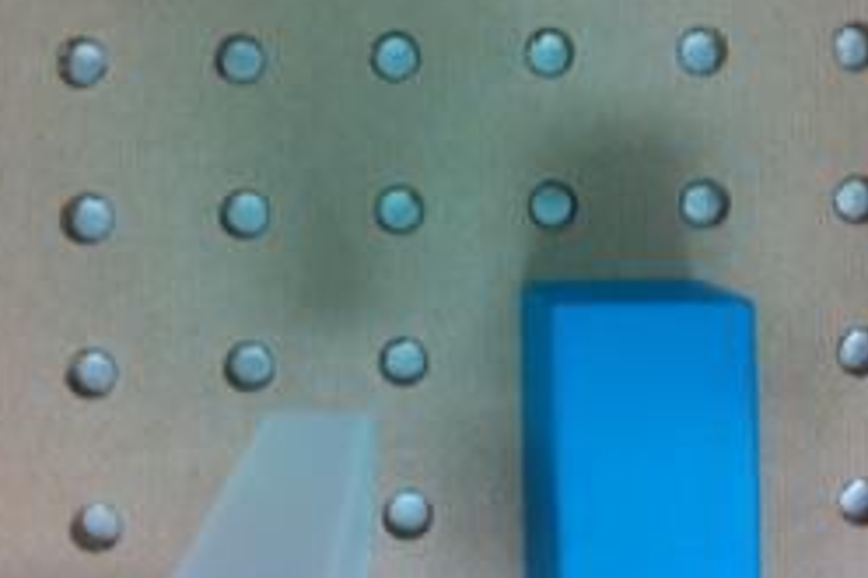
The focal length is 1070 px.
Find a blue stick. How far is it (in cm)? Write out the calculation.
Pixel: (645, 439)
Edge pixels: (526, 434), (757, 434)
Size in the image = 757 − 526 = 231 px
Physical size ≈ 3.5 cm
Distance = focal length × physical size / size in the image = 1070 × 3.5 / 231 = 16.2 cm
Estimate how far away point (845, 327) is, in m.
0.179
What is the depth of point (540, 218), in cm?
18.0
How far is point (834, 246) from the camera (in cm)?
17.9
